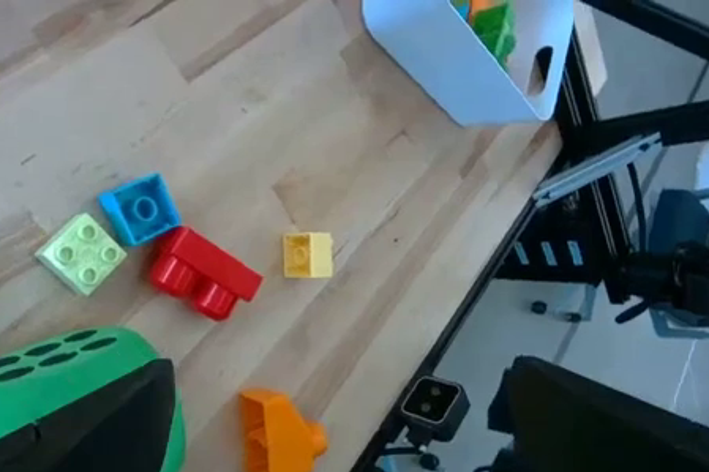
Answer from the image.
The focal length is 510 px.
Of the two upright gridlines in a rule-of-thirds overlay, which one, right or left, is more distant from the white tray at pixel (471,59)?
left
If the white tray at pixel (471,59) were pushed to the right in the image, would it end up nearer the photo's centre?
no
